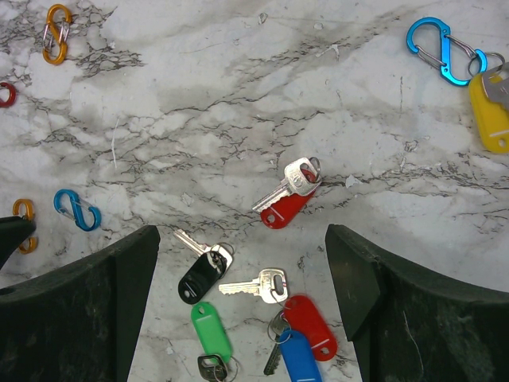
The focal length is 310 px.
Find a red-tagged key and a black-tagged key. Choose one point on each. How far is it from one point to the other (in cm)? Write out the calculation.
Red-tagged key: pixel (305, 318), depth ≈ 21.5 cm
Black-tagged key: pixel (209, 267), depth ≈ 23.4 cm
Gap across the image ≈ 7.5 cm
Depth gap = 23.4 − 21.5 = 1.9 cm
Distance = √(gap across the image² + depth gap²) = √(7.5² + 1.9²) = 7.7 cm
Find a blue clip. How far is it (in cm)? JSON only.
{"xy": [76, 203], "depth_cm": 27.1}
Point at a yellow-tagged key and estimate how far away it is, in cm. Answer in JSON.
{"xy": [491, 117], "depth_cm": 17.9}
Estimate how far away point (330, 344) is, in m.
0.212
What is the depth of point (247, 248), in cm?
23.0
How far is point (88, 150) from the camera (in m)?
0.271
